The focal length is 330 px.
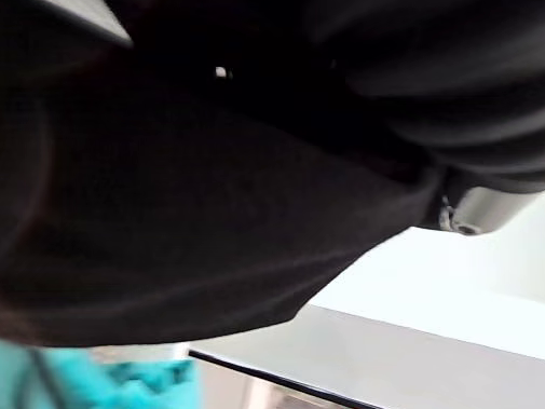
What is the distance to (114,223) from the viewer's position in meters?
0.071

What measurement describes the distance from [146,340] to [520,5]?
105 mm

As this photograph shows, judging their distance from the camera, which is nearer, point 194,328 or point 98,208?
point 98,208

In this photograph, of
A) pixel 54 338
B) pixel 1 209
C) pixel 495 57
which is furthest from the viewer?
pixel 54 338

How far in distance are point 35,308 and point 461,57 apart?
9.6 cm

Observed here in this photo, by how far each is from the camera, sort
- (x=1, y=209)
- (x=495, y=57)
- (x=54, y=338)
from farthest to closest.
1. (x=54, y=338)
2. (x=1, y=209)
3. (x=495, y=57)

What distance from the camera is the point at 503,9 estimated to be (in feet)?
0.129

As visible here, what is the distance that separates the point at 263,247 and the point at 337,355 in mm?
311

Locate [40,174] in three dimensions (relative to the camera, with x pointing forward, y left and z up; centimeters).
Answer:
(6.6, 4.3, 0.6)

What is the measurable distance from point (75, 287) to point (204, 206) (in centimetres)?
3.3

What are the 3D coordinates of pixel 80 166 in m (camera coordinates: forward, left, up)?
(0.067, 0.037, 0.007)

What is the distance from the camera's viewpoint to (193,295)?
0.082 metres

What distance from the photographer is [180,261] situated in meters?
0.076

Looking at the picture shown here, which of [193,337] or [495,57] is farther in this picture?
[193,337]

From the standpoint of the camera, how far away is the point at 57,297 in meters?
0.076

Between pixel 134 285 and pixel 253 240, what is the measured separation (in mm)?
29

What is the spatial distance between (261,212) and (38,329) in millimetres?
59

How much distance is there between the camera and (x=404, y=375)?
1.073 ft

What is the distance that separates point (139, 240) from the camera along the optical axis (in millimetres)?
73

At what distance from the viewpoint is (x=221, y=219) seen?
75 millimetres

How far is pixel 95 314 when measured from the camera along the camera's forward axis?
3.19 inches

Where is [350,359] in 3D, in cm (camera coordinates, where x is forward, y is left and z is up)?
(33.8, -8.2, -16.4)
